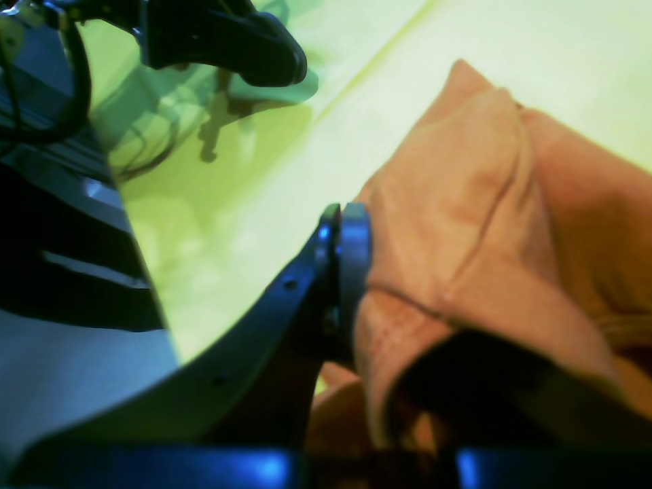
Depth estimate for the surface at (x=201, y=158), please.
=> 11.5 in.
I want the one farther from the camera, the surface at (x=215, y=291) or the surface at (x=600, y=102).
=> The surface at (x=215, y=291).
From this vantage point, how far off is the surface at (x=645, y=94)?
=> 6.6 in.
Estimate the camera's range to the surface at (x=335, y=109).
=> 10.0 in.
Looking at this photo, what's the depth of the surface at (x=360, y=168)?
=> 9.0 in.
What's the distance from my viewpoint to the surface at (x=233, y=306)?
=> 9.2 in.
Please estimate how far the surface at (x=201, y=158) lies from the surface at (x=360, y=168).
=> 5.2 in.
